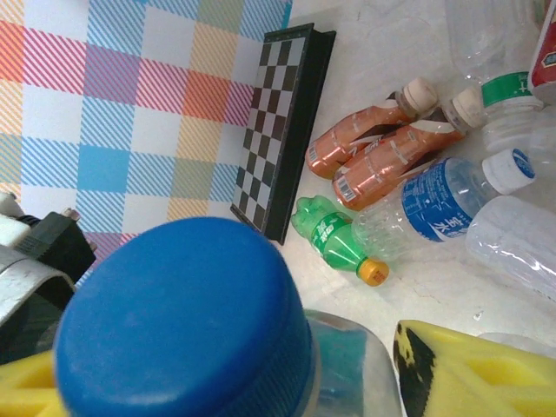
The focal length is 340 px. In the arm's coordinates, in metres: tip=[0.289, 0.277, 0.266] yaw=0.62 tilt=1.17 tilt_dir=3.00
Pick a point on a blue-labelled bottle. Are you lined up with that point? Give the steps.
Blue-labelled bottle: at (434, 199)
Going straight down, the gripper lands: right of the image
Error right in the image ≈ -0.080 m
Error up in the image ≈ 0.082 m
Image right, in the arm's axes = (cos(yaw), sin(yaw)) = (cos(0.62), sin(0.62)) = (0.814, 0.581)
Image up, in the arm's axes = (-sin(yaw), cos(yaw)) = (-0.581, 0.814)
Move = error right · image right + error up · image up = -0.080 · (0.814, 0.581) + 0.082 · (-0.581, 0.814) = (-0.113, 0.020) m
Target = tip + move = (0.289, 0.277) + (-0.113, 0.020) = (0.176, 0.297) m
Distance to move = √((-0.113)² + 0.020²) = 0.115 m
Lined up (within 0.02 m)? 0.115 ≥ 0.02, so no
